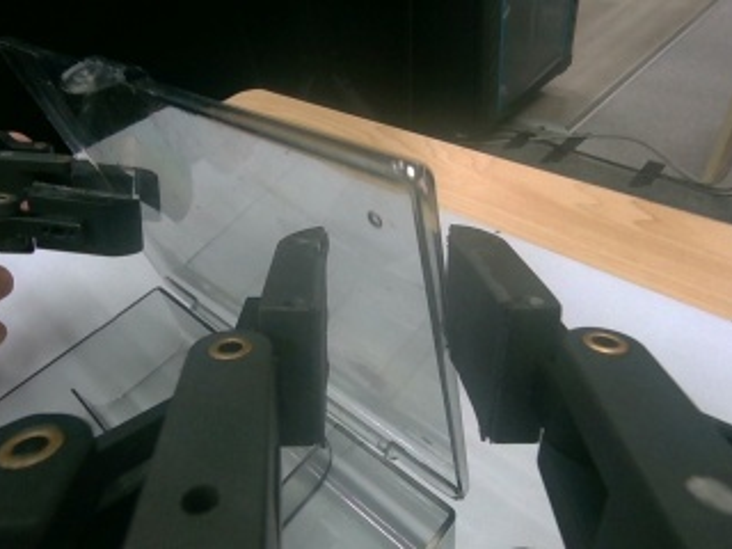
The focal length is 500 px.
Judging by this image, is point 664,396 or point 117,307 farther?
point 117,307

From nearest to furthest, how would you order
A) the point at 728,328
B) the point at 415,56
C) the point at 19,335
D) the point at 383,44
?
the point at 728,328, the point at 19,335, the point at 383,44, the point at 415,56

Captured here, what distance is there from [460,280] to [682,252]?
0.28 metres

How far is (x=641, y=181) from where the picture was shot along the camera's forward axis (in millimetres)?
1432

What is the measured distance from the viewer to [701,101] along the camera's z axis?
1673 millimetres

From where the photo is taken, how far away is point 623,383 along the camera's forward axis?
64mm

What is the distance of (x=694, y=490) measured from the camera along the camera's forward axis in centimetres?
4.9

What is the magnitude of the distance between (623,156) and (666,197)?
0.717 ft

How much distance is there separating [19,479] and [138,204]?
156 millimetres

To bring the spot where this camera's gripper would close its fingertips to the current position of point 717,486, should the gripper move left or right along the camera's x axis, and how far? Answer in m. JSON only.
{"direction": "right", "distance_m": 0.029}

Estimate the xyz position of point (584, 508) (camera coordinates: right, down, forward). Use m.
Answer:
(0.029, 0.031, 0.066)

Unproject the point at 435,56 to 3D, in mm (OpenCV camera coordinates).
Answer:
(204, -644, 1467)

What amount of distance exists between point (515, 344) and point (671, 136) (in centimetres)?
180.2

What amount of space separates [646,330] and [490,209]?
14.7cm

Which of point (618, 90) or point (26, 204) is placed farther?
point (618, 90)

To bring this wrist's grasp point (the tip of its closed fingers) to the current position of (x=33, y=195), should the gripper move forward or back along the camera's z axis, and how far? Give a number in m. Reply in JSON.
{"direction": "forward", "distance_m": 0.068}

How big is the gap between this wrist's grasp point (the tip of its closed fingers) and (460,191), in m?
0.29

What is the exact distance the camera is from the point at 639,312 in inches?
10.03

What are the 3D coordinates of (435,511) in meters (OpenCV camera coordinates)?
(0.022, 0.075, 0.159)

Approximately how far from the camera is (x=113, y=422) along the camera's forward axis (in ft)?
0.81

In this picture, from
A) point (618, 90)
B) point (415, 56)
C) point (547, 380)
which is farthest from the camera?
point (618, 90)

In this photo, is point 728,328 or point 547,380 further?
point 728,328

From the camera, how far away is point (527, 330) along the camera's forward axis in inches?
3.01

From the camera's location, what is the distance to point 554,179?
0.38 meters

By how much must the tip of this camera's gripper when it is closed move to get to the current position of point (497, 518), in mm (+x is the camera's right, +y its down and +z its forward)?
(46, 89, 82)

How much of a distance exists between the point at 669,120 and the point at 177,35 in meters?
1.52

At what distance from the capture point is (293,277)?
85mm
